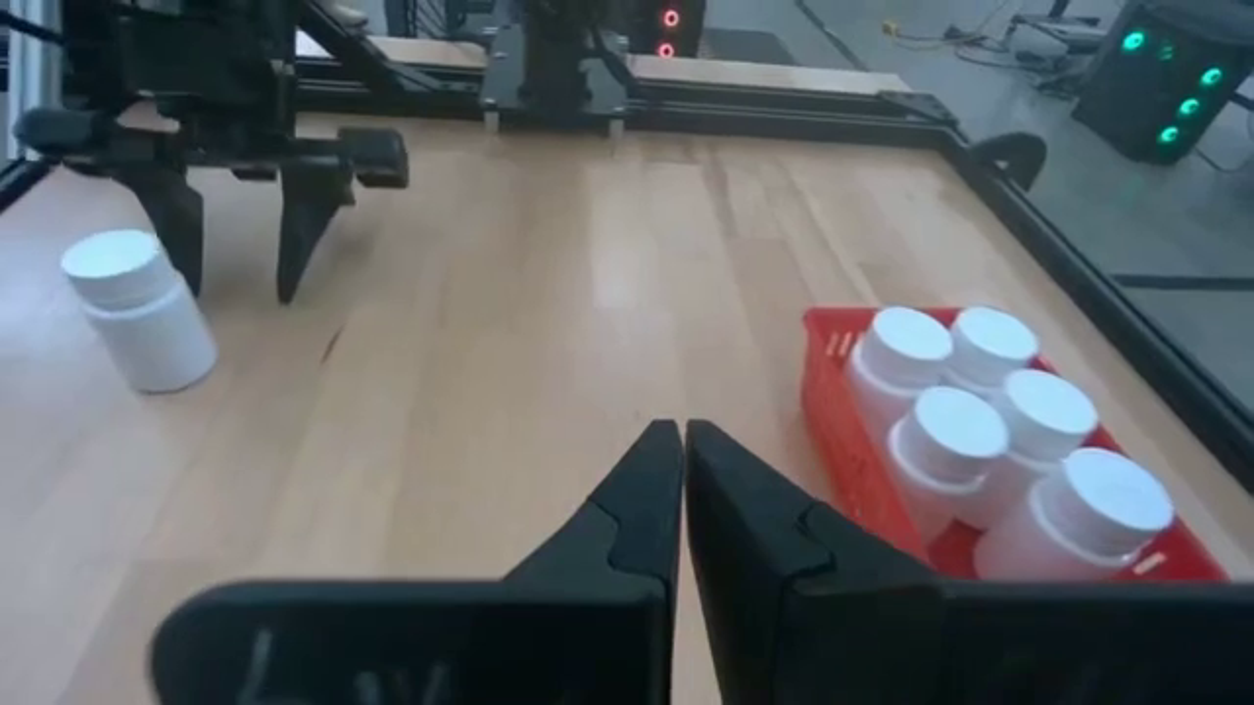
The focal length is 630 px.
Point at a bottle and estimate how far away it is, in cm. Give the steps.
Position in the image: (951, 437)
Edges: (899, 422), (977, 490)
Apparent size = sqrt((977 - 899)^2 + (490 - 422)^2) = 103 px
Physical size: about 3.9 cm
Depth = focal length * physical size / apparent size = 630 * 3.9 / 103 = 23.9 cm
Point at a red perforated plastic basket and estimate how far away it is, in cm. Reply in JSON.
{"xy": [1178, 559], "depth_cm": 23.4}
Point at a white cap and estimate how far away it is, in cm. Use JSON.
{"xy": [1047, 410], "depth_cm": 25.7}
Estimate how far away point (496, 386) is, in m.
0.333
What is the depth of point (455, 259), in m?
0.411
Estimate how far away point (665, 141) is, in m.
0.567
